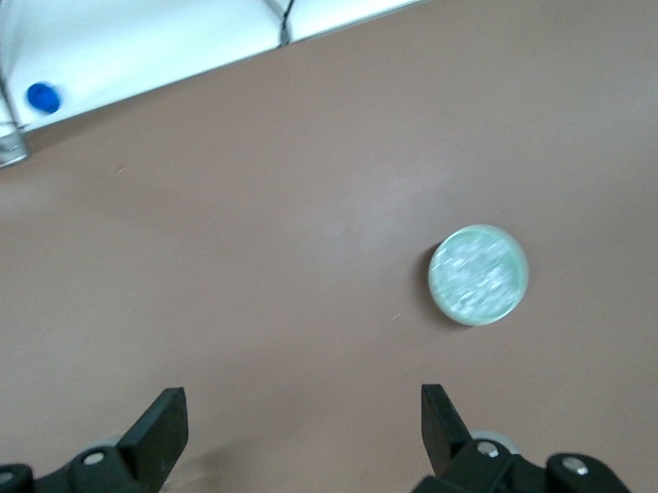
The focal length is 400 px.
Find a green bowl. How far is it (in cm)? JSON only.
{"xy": [478, 267], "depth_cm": 56.7}
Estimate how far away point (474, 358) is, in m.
0.594
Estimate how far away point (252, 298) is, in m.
0.578
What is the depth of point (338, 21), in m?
0.622
